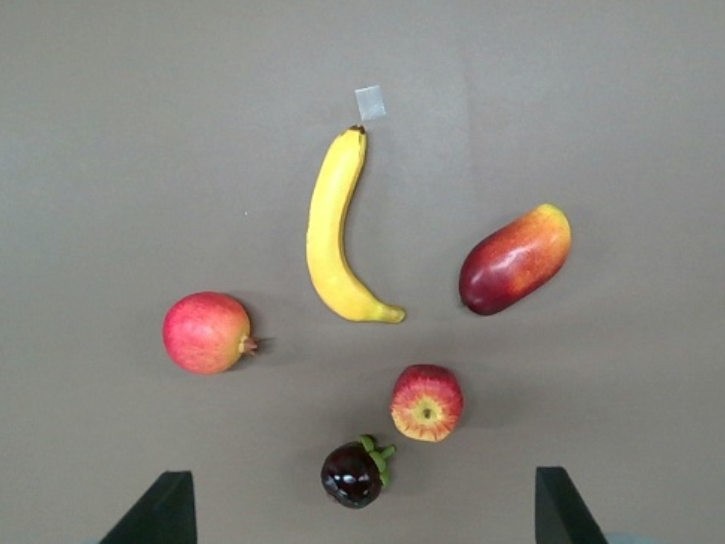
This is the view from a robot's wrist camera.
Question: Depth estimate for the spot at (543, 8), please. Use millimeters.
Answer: 523 mm

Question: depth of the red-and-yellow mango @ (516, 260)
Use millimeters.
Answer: 499 mm

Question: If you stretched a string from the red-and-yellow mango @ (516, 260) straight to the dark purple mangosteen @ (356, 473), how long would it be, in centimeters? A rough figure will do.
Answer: 25 cm

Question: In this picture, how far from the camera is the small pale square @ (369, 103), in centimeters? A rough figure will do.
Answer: 55 cm

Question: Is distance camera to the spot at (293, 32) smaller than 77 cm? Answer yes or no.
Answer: yes

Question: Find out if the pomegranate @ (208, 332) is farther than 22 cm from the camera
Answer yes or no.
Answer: yes

